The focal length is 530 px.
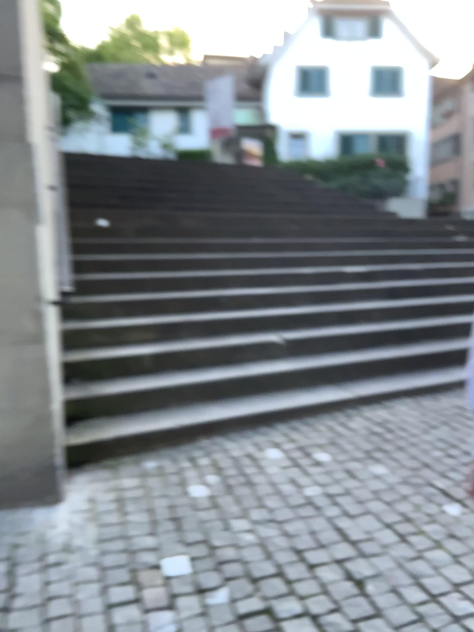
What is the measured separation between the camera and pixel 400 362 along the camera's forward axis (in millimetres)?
4379

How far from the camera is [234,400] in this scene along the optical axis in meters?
3.53

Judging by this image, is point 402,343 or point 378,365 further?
point 402,343

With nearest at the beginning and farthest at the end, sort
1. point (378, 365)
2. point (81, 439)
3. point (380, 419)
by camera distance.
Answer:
1. point (81, 439)
2. point (380, 419)
3. point (378, 365)

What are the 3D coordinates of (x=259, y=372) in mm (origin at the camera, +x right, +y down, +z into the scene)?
(169, 465, 3902)

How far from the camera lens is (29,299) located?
240 centimetres

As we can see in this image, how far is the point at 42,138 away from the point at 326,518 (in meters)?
2.11

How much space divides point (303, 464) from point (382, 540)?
28.7 inches

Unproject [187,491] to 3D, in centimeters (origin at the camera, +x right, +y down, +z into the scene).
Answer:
(-24, 89, 260)

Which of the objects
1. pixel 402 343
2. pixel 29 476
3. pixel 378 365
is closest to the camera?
pixel 29 476

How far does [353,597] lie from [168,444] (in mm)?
1496

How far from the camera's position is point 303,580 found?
1.97 meters

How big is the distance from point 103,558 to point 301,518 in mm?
853

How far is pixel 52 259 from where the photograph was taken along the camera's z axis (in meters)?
2.46

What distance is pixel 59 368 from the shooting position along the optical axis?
2531mm

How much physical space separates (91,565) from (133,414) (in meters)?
1.25

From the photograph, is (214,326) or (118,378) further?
(214,326)

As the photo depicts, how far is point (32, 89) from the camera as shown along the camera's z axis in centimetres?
232

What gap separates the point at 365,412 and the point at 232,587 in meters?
1.97

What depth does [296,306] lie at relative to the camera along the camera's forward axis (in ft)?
16.1

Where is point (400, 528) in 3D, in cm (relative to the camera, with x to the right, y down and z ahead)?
(70, 94, 229)

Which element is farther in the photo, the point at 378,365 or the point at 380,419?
the point at 378,365

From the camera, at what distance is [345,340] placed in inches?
179
